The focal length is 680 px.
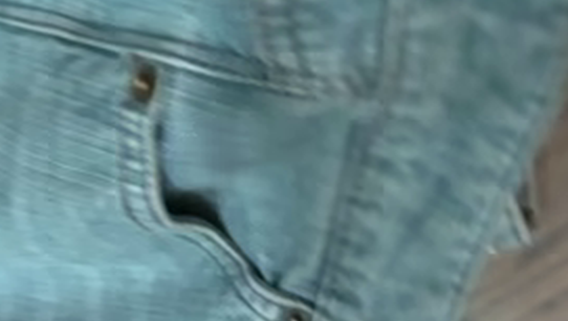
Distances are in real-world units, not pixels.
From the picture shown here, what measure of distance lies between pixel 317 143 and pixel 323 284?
0.05m

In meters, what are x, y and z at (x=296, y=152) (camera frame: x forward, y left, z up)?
(0.230, -0.004, 0.003)

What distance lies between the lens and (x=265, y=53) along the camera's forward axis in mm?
220

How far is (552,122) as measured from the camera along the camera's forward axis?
21.7 cm

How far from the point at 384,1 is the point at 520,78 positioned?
47mm

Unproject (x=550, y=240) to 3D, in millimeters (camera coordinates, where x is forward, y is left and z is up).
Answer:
(230, -88, -26)

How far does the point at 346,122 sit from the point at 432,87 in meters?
0.03

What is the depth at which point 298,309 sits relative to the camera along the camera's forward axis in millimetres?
246

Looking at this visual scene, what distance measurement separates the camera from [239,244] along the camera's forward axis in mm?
245

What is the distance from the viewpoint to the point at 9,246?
10.54 inches

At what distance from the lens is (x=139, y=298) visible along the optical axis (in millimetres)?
263

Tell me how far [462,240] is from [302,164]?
5.8 cm

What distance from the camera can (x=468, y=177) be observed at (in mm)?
221

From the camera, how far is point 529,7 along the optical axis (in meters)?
0.20

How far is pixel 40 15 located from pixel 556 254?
194 mm

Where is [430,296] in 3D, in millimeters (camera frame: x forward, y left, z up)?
(236, -50, -47)

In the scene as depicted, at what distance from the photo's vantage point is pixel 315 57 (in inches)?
8.57
